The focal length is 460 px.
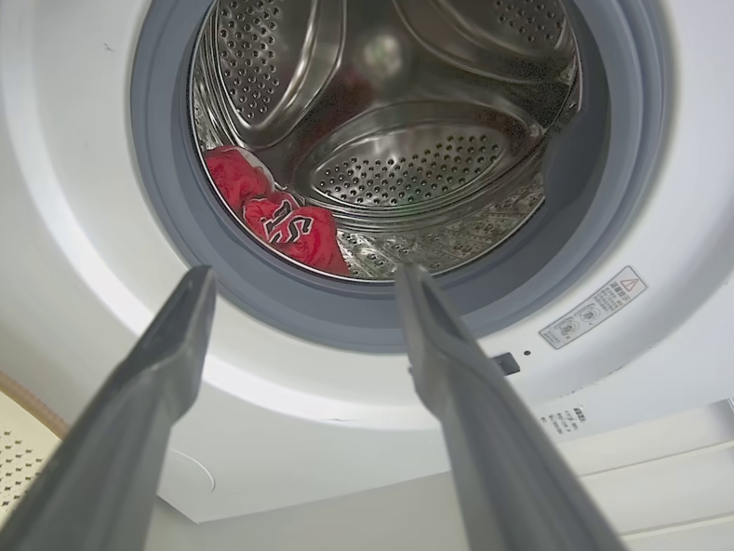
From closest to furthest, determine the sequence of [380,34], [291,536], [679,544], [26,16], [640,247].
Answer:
[26,16]
[640,247]
[380,34]
[291,536]
[679,544]

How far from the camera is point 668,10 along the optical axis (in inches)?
9.94

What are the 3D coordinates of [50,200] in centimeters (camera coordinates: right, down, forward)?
(-24.5, -5.8, 32.9)

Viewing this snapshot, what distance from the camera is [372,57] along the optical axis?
62.1 centimetres

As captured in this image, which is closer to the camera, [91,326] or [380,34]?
[91,326]

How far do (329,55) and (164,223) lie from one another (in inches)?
15.44

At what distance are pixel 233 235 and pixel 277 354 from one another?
4.65 inches

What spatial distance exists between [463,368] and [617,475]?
2.031 meters

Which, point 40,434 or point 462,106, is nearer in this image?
point 40,434

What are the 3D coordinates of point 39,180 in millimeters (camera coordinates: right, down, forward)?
(-246, -71, 317)

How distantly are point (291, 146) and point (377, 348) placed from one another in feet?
1.391

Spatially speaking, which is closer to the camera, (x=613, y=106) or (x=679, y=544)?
(x=613, y=106)

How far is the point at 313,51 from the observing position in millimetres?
619

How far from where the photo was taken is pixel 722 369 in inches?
14.64

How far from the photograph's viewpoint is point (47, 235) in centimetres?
33.7

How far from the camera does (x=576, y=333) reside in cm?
38.5

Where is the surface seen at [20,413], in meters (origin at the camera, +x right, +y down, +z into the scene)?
(-0.295, 0.119, 0.364)

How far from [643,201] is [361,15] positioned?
0.440 meters

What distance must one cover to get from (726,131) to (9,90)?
17.74 inches

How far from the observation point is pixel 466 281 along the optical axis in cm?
42.0

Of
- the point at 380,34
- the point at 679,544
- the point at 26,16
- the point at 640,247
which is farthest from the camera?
the point at 679,544

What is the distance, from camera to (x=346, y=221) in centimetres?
76.9

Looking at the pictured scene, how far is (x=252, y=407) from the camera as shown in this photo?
436mm
